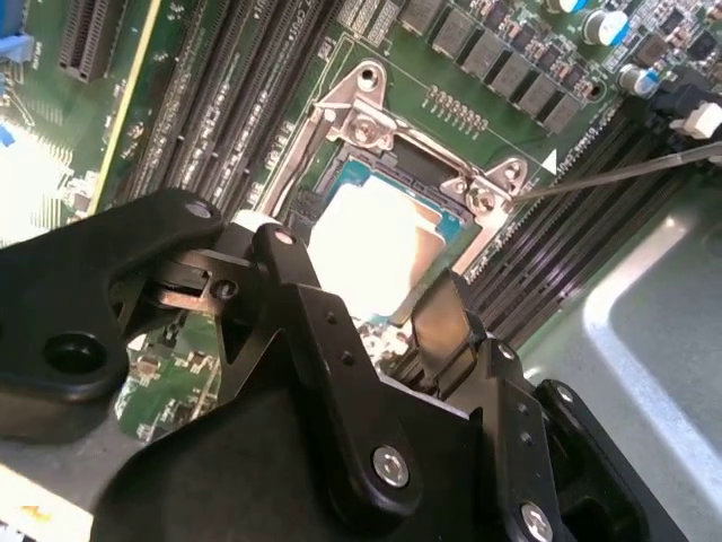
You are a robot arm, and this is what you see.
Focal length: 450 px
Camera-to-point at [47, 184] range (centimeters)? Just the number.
13.7
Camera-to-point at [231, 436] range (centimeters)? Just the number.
6.2
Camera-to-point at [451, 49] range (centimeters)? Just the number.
11.8
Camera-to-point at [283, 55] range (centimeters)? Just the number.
12.1
